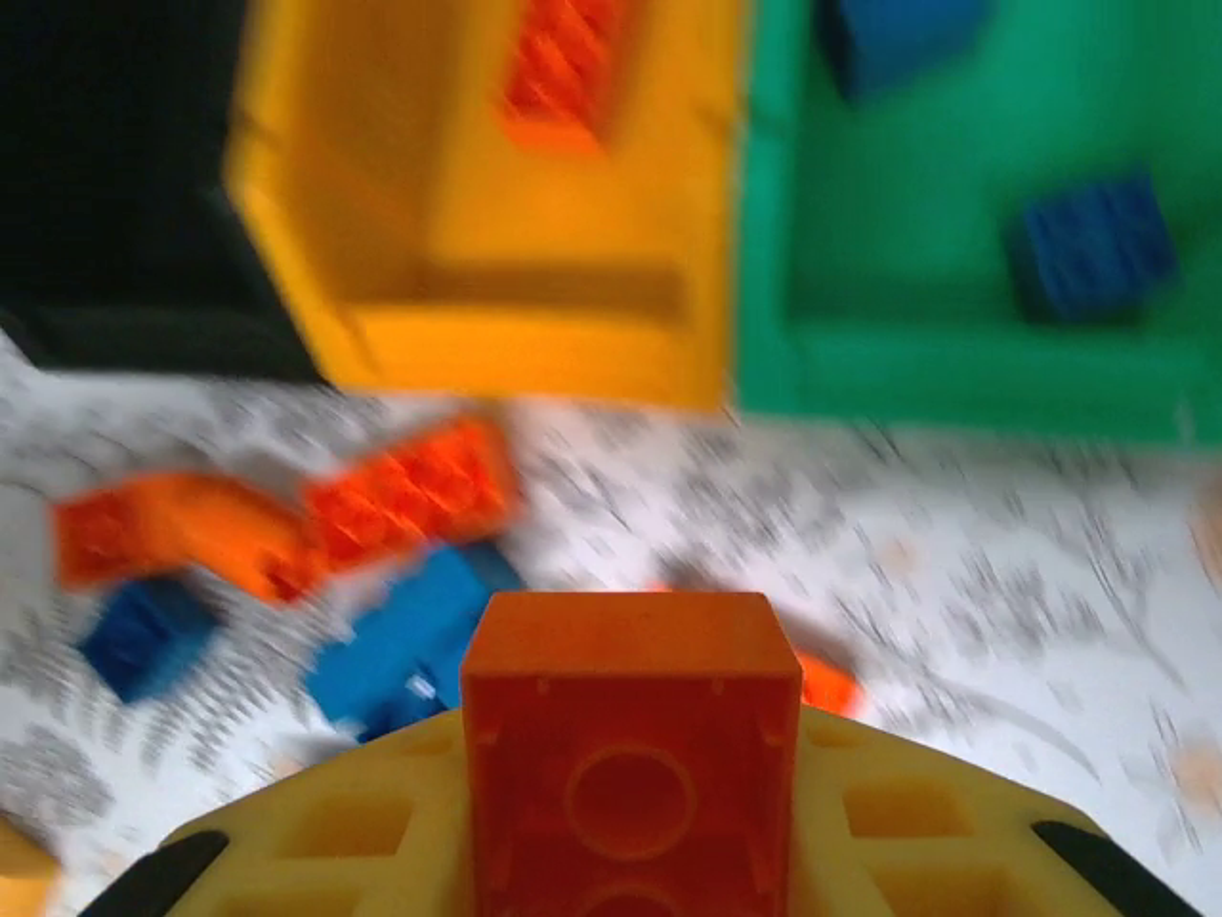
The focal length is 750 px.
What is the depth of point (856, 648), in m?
0.216
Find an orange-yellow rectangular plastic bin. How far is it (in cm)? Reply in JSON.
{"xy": [443, 256], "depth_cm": 25.2}
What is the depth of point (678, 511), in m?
0.231
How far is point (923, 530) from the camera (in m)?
0.214
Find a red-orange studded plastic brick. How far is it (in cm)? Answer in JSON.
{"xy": [652, 698], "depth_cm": 6.5}
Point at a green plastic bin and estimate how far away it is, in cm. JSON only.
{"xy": [871, 258], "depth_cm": 22.1}
